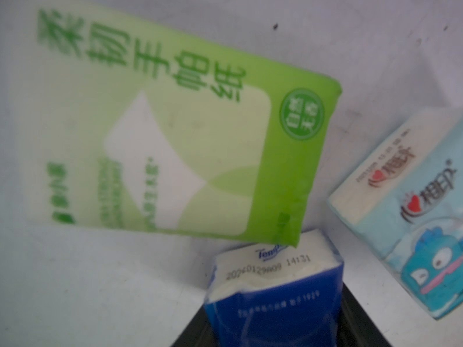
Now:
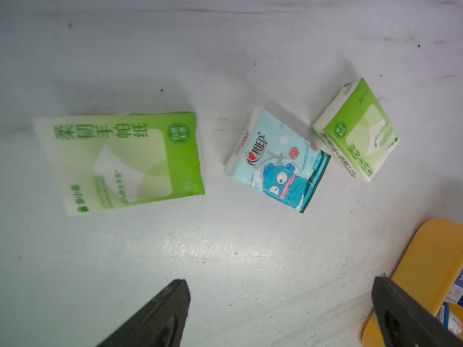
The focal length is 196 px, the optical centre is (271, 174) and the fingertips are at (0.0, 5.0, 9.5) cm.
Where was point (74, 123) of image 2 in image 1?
[88, 16]
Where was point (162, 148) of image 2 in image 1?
[259, 137]
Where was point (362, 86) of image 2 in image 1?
out of view
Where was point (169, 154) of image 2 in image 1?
[268, 154]
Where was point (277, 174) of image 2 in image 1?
[439, 250]
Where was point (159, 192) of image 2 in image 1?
[221, 226]
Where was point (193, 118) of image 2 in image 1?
[336, 91]
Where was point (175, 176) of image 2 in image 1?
[262, 203]
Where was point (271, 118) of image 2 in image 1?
out of view
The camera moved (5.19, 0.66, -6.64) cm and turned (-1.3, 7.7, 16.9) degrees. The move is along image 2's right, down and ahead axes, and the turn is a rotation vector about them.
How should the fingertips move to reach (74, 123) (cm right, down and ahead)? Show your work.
Match in image 1: (88, 16)
Lens distortion: small
Corrected for the turn = (88, 16) rotated by (1.3, -7.7, -16.9) degrees = (-22, 56)
Disparity in x = -22 − 74 = -96 px
Pixels from centre = -22 − 271 = -293 px
Depth = (focal length × move right − pixels from centre × move ahead) / disparity = (196 × 5.19 − (-293) × (-6.64)) / (-96) = (1017.24 − 1945.52) / (-96) = -928.28 / (-96) = 9.7 cm
Right of the camera = (x − centre x) × depth / focal length = (74 − 271) × 9.7 / 196 = -9.7 cm
Down from the camera = (y − centre y) × depth / focal length = (123 − 174) × 9.7 / 196 = -2.5 cm
From the fingertips = (right, down, depth) − fingertips = (-9.7, -2.5, 9.7) − (0.0, 5.0, 9.5) = (-9.7, -7.5, 0.2) cm
Between the fingers? no
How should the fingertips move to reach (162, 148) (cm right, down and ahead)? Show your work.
Match in image 1: (259, 137)
Lens distortion: small
Corrected for the turn = (259, 137) rotated by (1.3, -7.7, -16.9) degrees = (221, 141)
Disparity in x = 221 − 162 = 59 px
Pixels from centre = 221 − 271 = -50 px
Depth = (focal length × move right − pixels from centre × move ahead) / disparity = (196 × 5.19 − (-50) × (-6.64)) / 59 = (1017.24 − 332) / 59 = 685.24 / 59 = 11.6 cm
Right of the camera ≈ -6.4 cm
Down from the camera ≈ -1.4 cm
From the fingertips = (right, down, depth) − fingertips = (-6.4, -1.4, 11.6) − (0.0, 5.0, 9.5) = (-6.4, -6.4, 2.1) cm
Between the fingers? no
